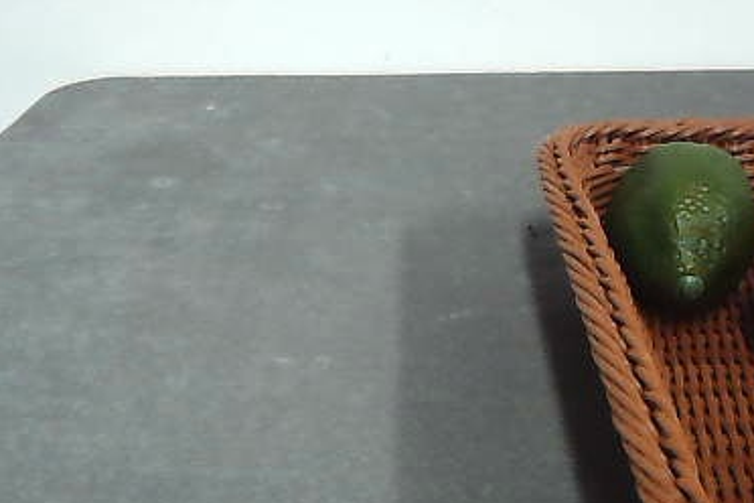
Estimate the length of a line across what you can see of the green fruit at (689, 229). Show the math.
True size ~ 6.8 cm
Edges: (649, 151), (724, 295)
Apparent size = sqrt((724 - 649)**2 + (295 - 151)**2) = 162 px
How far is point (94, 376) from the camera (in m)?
0.371
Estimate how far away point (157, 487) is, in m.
0.313
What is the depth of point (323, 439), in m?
0.332
